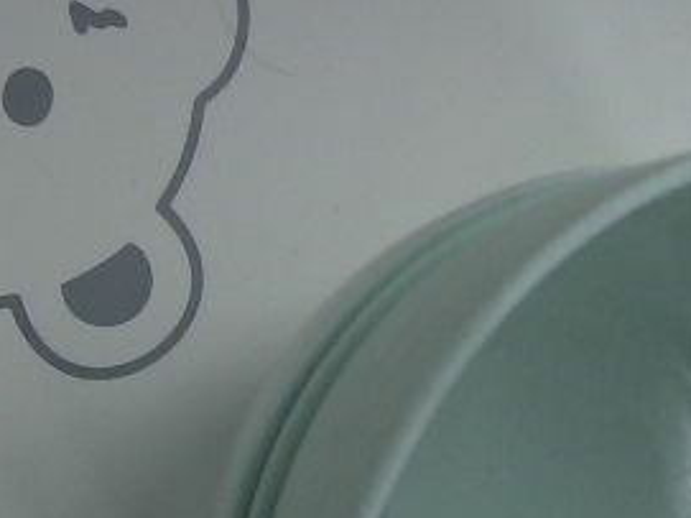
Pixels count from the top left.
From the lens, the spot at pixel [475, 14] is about 9.4 inches away.
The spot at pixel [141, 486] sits 8.7 inches from the camera.
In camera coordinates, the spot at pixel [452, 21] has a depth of 9.3 inches.
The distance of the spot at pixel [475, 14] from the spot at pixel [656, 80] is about 1.7 inches.
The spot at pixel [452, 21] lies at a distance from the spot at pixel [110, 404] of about 3.9 inches.
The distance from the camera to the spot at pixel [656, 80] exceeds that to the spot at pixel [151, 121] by 1.3 inches.
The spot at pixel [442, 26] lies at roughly 9.3 inches from the camera.
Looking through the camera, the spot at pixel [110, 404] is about 8.6 inches away.
